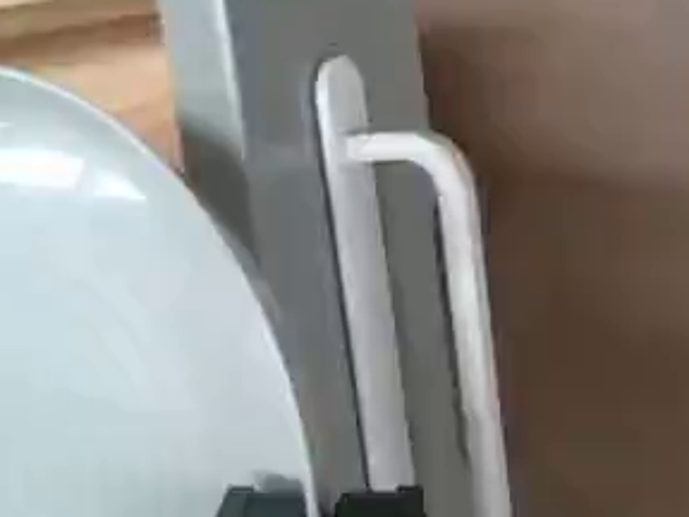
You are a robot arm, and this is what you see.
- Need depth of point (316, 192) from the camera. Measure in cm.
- It's 23.4 centimeters away.
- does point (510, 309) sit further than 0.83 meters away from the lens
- no
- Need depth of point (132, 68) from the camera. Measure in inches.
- 13.9 inches.
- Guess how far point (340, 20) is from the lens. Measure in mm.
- Close to 253 millimeters.
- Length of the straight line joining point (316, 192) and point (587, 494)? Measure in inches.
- That's roughly 13.6 inches.
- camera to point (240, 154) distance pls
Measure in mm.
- Close to 202 millimeters.
